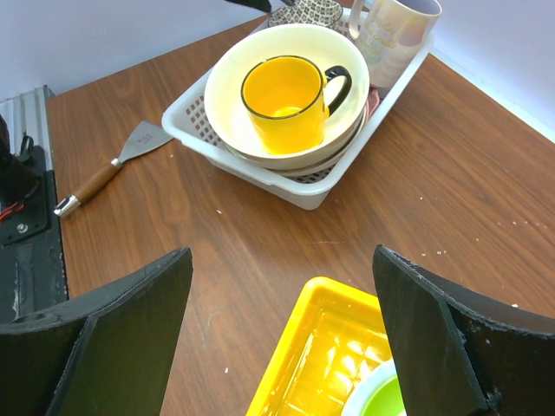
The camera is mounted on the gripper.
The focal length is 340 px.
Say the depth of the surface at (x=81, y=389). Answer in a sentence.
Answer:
Looking through the camera, the surface at (x=81, y=389) is about 2.7 inches away.
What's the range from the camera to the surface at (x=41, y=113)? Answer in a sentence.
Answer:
The range from the camera to the surface at (x=41, y=113) is 26.5 inches.
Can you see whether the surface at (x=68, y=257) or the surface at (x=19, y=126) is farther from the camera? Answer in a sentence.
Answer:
In this photo, of the surface at (x=68, y=257) and the surface at (x=19, y=126), the more distant one is the surface at (x=19, y=126).
